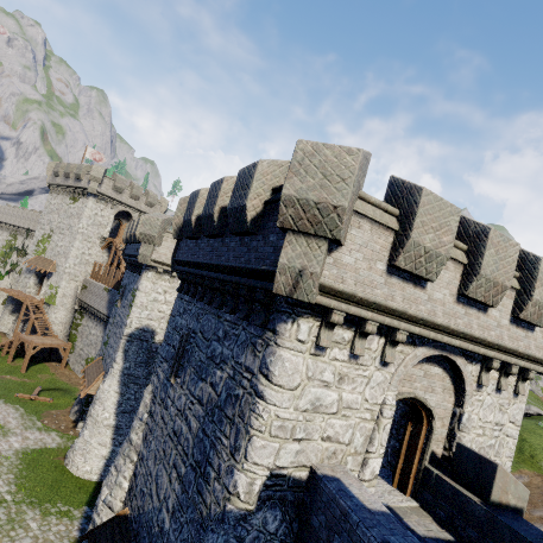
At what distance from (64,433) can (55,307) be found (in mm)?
20418

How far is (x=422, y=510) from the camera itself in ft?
32.5

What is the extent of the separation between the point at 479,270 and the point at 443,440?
522cm

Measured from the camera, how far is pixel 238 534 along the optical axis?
25.2ft

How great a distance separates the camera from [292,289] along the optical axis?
25.2 ft

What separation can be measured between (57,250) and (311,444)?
157ft

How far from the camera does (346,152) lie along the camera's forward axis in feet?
24.2

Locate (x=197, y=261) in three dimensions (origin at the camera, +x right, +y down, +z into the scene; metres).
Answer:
(-2.51, -0.32, 13.22)

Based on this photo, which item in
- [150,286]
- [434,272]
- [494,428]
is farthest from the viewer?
[150,286]

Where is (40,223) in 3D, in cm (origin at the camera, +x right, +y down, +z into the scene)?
(-2990, -617, 5087)

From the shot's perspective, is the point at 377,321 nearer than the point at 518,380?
Yes

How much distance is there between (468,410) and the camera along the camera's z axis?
420 inches

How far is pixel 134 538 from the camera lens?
12.3m

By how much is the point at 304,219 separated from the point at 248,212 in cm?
224

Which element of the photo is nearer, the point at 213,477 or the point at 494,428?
the point at 213,477

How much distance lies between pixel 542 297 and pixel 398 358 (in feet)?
15.7

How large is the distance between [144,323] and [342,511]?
21449 mm

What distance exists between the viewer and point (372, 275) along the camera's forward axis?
8.30m

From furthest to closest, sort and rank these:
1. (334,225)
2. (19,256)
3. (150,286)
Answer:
1. (19,256)
2. (150,286)
3. (334,225)

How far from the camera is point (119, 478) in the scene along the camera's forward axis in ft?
48.6

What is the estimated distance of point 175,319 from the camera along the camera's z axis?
15672 mm

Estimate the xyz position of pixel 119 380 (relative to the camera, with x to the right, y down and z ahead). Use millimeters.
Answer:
(-9902, 7158, 25179)

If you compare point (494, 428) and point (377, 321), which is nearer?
point (377, 321)
